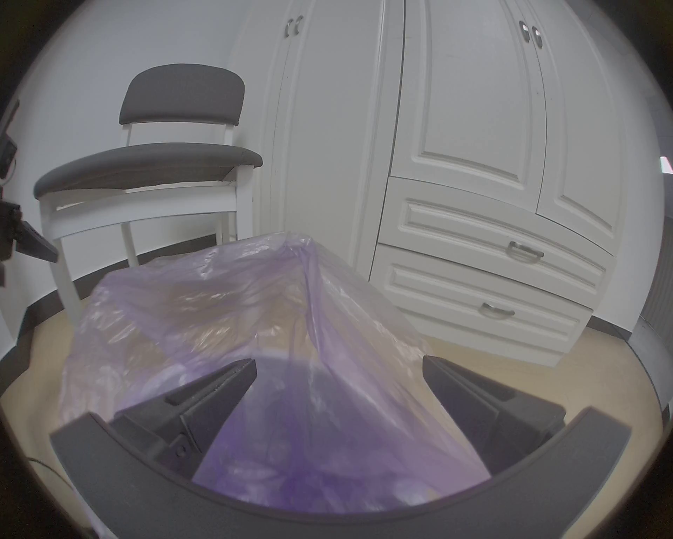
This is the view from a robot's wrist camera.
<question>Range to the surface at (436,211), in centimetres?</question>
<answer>~40.8 cm.</answer>
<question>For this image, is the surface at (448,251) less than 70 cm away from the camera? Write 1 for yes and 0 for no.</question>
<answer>1</answer>
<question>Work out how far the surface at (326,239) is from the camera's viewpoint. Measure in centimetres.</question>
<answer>~56.9 cm.</answer>
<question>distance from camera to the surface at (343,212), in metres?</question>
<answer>~0.518 m.</answer>
